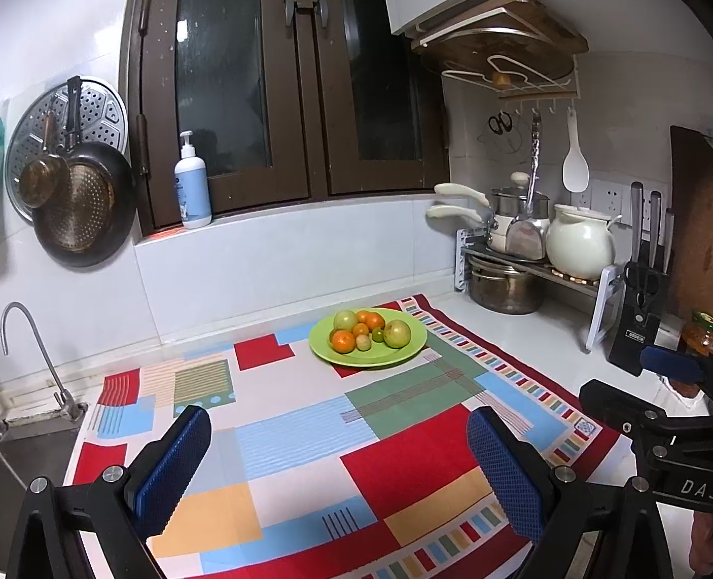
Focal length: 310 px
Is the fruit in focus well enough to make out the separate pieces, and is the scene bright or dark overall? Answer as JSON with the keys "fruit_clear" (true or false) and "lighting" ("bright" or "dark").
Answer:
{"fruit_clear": true, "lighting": "bright"}
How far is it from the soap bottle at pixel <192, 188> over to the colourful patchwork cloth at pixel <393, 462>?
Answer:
0.538 m
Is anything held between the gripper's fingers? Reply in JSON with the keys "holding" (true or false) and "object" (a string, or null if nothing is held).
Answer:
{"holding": false, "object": null}
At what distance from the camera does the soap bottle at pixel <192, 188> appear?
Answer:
0.485 m
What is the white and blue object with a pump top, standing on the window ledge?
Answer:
A pump bottle
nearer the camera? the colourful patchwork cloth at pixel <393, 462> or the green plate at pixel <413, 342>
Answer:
The colourful patchwork cloth
